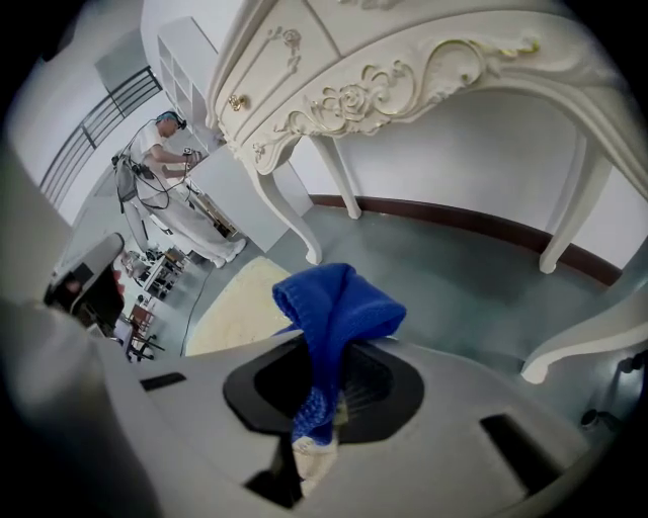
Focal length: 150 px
Tell me the distance between the camera and the cloth at [334, 309]. Tell me briefly.
Close to 10 cm.
From the camera, how far is the grey-green floor at [456, 264]? Answer in a sentence.
Its depth is about 47 cm.
From the viewpoint of this shot, is the point at [295, 338] under 4 cm away?
no
Would the point at [199, 340] be more than 10 cm from the camera in this shot?
yes
Of the point at [370, 254] and the point at [319, 173], which one is farther from the camera? Answer in a sentence.
I'd go with the point at [319, 173].
What's the distance from my viewpoint to the point at [351, 169]? Tell me briefly.
Maybe 75 cm.
What is the depth value of the point at [449, 360]? Answer in a sentence.
Its depth is about 5 cm.
How far into the scene is the point at [415, 184], counting from the camera? Answer in a sentence.
It's about 58 cm away.
